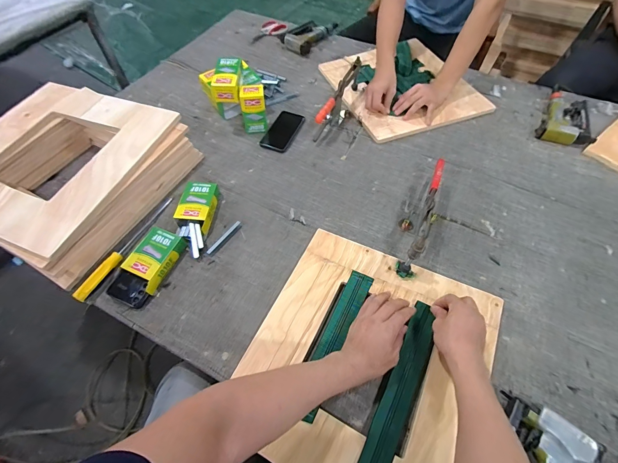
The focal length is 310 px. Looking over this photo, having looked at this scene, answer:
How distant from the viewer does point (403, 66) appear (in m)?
1.061

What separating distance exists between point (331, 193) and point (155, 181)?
428 mm

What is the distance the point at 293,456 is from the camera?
484 mm

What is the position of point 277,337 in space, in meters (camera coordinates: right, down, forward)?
(-0.058, 0.197, 0.581)

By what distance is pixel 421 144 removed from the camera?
87.5 centimetres

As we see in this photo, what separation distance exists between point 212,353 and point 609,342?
0.748 meters

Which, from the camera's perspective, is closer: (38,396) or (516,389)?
(516,389)

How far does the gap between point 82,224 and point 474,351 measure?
2.418ft

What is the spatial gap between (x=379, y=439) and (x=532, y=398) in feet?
0.919

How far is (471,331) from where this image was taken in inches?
19.48

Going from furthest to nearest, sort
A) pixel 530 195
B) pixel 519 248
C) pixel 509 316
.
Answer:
pixel 530 195
pixel 519 248
pixel 509 316

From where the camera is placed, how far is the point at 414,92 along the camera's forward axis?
3.007 feet

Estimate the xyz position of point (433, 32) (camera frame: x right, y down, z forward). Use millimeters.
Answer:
(477, -766, 1199)

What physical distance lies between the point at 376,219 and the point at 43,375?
122.4cm

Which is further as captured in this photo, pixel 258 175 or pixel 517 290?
pixel 258 175

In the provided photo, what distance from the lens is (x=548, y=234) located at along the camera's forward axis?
721mm

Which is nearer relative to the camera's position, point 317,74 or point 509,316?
point 509,316

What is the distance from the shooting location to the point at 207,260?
68.1 cm

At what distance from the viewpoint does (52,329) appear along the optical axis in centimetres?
113.7

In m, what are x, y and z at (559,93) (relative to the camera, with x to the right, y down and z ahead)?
(0.772, -0.426, 0.963)

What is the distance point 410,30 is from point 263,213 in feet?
3.455

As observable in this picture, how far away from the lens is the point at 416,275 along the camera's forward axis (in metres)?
0.648

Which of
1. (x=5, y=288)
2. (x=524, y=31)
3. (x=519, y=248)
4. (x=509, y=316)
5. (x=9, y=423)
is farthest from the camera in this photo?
(x=524, y=31)
